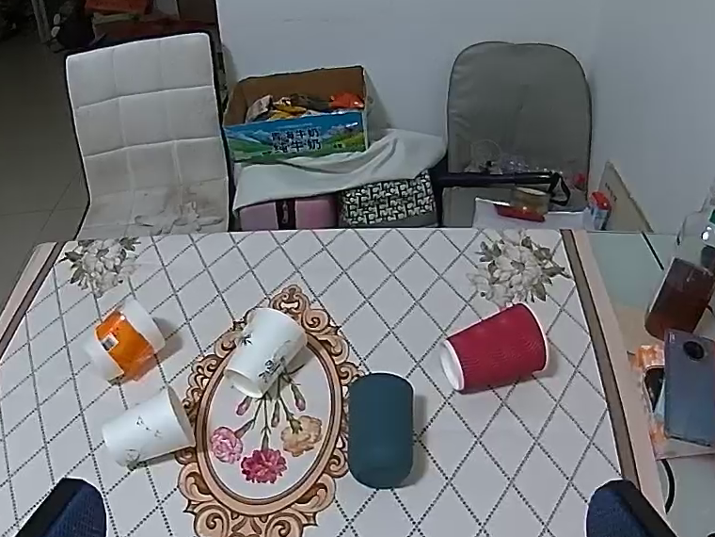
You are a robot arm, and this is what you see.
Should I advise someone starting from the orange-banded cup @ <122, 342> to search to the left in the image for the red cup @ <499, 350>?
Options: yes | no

no

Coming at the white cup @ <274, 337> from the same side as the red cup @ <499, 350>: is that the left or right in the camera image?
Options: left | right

right

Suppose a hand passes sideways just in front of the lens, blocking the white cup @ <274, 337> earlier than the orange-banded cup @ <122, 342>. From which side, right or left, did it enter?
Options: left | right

right

